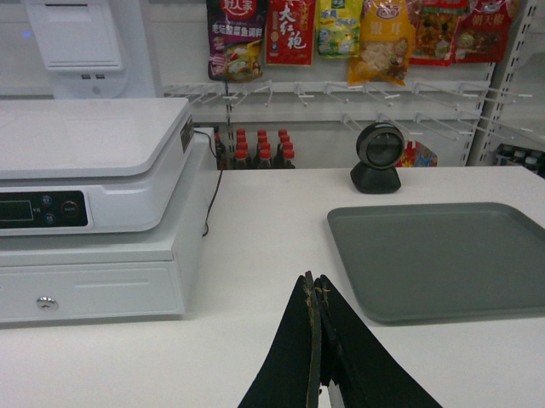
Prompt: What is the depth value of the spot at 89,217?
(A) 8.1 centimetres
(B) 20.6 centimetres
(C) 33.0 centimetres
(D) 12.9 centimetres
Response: C

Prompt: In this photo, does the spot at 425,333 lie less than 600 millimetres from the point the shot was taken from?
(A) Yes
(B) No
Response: A

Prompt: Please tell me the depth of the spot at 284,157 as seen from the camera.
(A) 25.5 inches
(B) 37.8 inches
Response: B

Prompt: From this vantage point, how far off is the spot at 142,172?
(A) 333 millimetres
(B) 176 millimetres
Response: A

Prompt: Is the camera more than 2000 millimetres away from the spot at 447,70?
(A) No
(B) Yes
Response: A

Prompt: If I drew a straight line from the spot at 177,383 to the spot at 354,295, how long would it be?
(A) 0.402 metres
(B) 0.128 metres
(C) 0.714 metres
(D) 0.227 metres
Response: D

